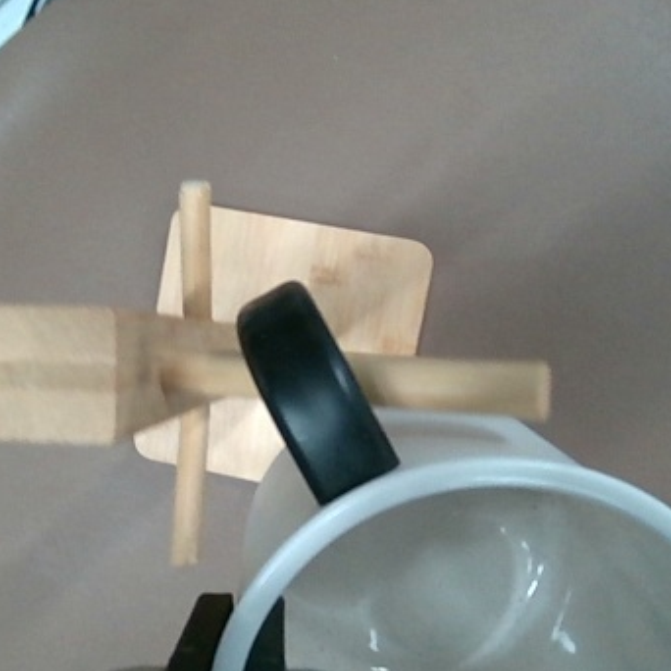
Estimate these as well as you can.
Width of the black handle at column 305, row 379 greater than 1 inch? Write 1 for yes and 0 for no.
0
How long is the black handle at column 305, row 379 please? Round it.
About 4 centimeters
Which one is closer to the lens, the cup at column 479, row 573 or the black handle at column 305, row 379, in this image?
The black handle
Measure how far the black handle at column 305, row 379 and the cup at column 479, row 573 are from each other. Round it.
About 11 centimeters
